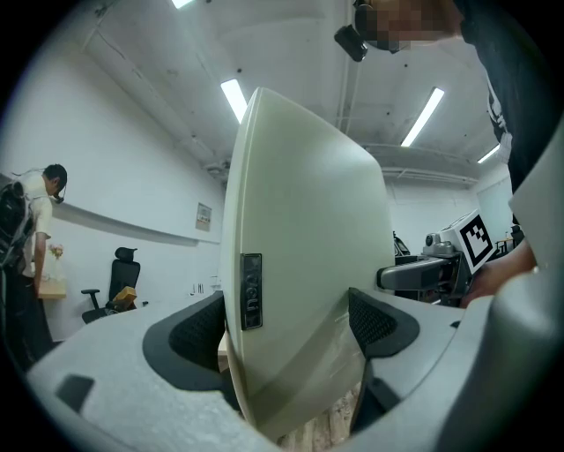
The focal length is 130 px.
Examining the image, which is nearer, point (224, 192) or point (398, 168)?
point (398, 168)

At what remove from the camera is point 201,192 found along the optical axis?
249.7cm

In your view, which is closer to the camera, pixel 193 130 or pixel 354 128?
pixel 193 130

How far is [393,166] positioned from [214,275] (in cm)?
515.0

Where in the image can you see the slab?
(300, 257)

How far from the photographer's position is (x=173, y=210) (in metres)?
1.81

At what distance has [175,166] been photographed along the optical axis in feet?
5.96

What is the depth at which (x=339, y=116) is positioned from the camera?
1844 mm

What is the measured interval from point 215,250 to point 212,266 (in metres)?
0.37

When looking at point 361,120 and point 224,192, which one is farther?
point 224,192

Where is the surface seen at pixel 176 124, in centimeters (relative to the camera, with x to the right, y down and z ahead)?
(-167.6, -157.9, 144.4)

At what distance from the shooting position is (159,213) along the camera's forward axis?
156.5 centimetres

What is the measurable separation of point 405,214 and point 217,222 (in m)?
4.70

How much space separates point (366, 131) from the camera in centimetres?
218.5

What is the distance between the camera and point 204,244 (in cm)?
259.6

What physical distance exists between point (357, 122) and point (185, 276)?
14.350 ft

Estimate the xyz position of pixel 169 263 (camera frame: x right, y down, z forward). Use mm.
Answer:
(-1865, 616, 1743)

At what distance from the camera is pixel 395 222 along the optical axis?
2.75 meters
